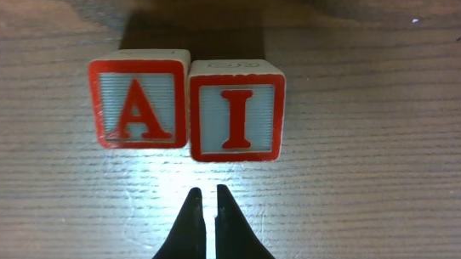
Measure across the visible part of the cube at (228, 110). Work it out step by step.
Actual size ≈ 3.0 cm
Edge pixels: (190, 110), (283, 110)
Apparent size = 283 - 190 = 93 px
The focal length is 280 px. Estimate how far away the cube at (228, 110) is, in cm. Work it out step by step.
Distance from the camera = focal length · actual size / apparent size = 280 · 3.0 / 93 = 9.0 cm
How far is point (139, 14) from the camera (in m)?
0.105
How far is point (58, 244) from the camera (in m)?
0.138
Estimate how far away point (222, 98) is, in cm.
8.6
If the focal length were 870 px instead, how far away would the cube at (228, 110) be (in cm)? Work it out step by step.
Distance from the camera = focal length · actual size / apparent size = 870 · 3.0 / 93 = 28.1 cm
